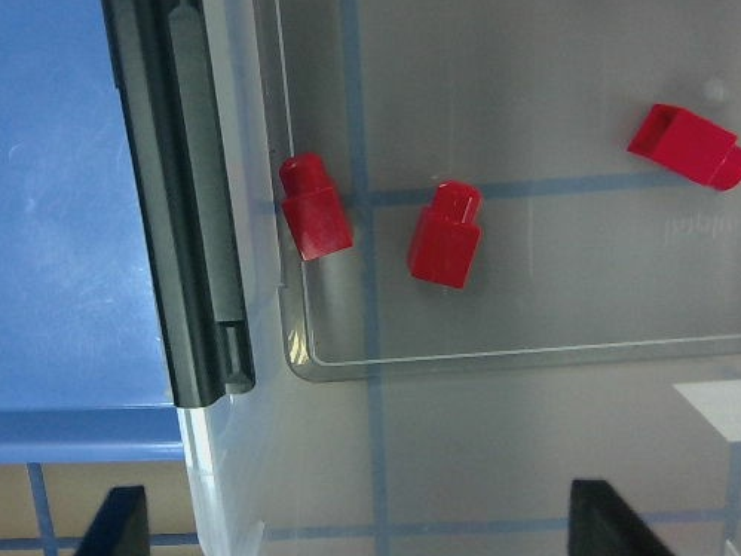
How far away from the fingertips is the red block at (447, 235), in inches? Answer in JSON.
Answer: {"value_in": 9.6}
